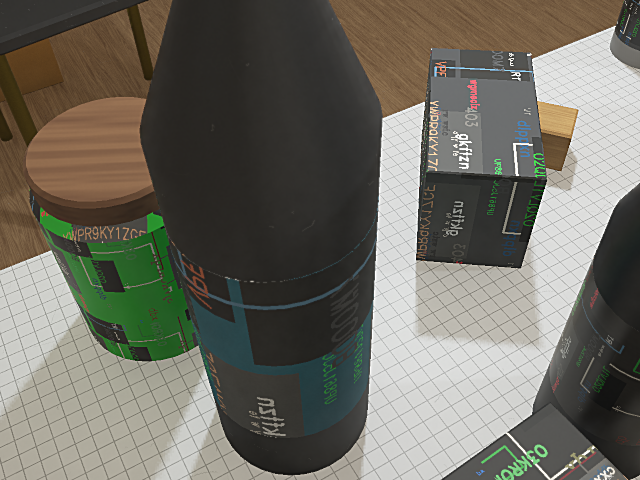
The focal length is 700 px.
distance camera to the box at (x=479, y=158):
14.6 inches
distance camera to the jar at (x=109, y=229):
11.8 inches
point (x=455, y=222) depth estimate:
15.4 inches
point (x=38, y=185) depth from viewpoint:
11.6 inches
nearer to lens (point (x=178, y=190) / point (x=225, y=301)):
point (x=178, y=190)
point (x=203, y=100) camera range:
7.3 inches
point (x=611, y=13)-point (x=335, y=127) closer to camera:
point (x=335, y=127)
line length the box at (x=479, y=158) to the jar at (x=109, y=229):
7.5 inches
